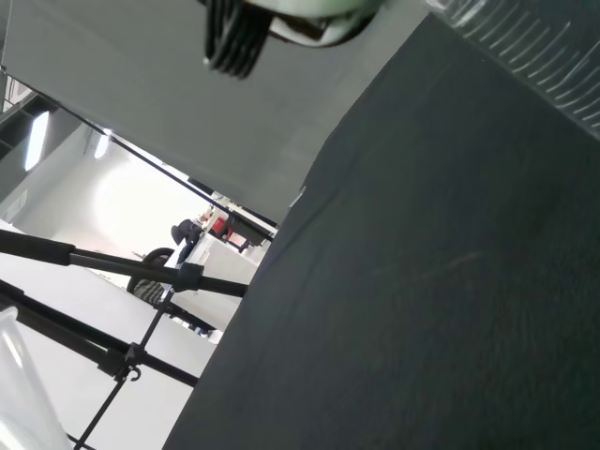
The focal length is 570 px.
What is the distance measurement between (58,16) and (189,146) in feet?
1.558

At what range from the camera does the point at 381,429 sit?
222mm

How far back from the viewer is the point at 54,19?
1506 mm

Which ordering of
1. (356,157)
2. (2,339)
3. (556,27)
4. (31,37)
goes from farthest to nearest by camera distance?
(31,37) → (356,157) → (2,339) → (556,27)

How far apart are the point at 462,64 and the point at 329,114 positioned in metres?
1.139

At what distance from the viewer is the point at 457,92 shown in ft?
1.328

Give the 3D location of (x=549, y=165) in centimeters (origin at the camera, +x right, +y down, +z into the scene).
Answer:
(9.7, -2.4, 22.7)

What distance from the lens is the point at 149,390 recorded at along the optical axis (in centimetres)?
175.8

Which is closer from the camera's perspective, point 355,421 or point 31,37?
point 355,421

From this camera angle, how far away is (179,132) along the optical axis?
1673 millimetres

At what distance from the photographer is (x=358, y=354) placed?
28.4 cm

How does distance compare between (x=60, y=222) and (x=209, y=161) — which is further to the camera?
(x=60, y=222)

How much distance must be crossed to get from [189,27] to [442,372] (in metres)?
1.409

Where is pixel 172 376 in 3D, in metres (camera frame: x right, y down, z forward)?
(-0.209, 0.242, 0.922)

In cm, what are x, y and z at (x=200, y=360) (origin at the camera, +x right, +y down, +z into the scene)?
(-36.7, 48.3, 205.9)

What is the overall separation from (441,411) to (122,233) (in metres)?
5.966

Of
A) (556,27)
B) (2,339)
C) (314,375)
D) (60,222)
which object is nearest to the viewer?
(556,27)

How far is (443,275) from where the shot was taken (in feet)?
0.826

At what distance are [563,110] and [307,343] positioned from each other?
0.264 m

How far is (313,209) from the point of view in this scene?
2.113ft

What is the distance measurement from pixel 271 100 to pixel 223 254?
1075 mm

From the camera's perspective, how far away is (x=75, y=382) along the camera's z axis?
1618mm
